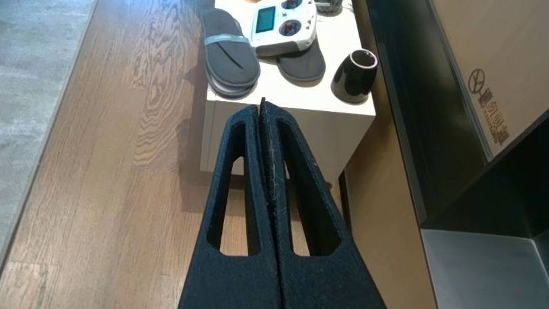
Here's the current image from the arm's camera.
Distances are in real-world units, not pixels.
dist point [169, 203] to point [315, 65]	56 cm
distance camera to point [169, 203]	120 cm
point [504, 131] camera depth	72 cm
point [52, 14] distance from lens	151 cm
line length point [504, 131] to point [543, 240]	32 cm
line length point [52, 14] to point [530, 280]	165 cm
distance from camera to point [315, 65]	100 cm
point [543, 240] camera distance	91 cm
